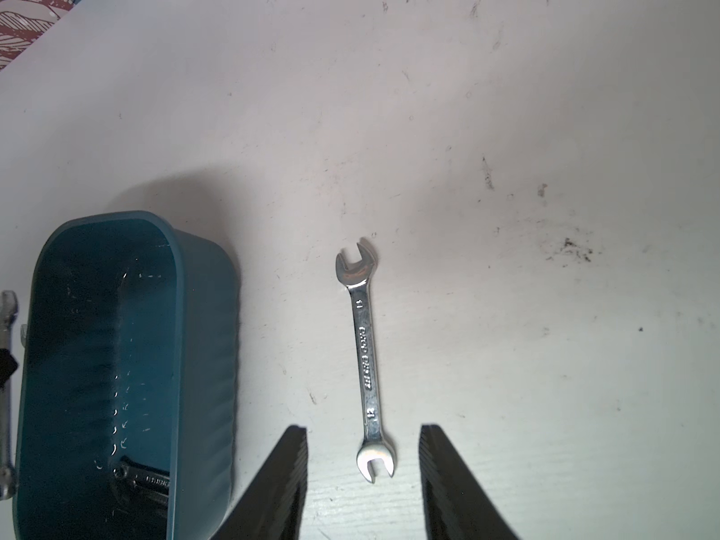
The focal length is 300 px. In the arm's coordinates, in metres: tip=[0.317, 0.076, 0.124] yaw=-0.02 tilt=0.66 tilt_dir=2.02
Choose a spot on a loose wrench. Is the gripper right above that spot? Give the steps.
Loose wrench: pixel (366, 354)
Going straight down, the gripper lands at: (416, 370)
Gap right in the image: about -0.034 m
Gap up in the image: about 0.007 m
Image right, in the arm's axes = (cos(yaw), sin(yaw)) = (cos(-0.02), sin(-0.02)) = (1.000, -0.020)
Image up, in the arm's axes = (-sin(yaw), cos(yaw)) = (0.020, 1.000)
Move = gap right * image right + gap up * image up = -0.034 * (1.000, -0.020) + 0.007 * (0.020, 1.000) = (-0.034, 0.008) m
Target = tip + move = (0.317, 0.076) + (-0.034, 0.008) = (0.283, 0.084) m
Length of the move = sqrt((-0.034)^2 + 0.008^2) = 0.035 m
Lined up (within 0.02 m)? 0.035 >= 0.02, so no
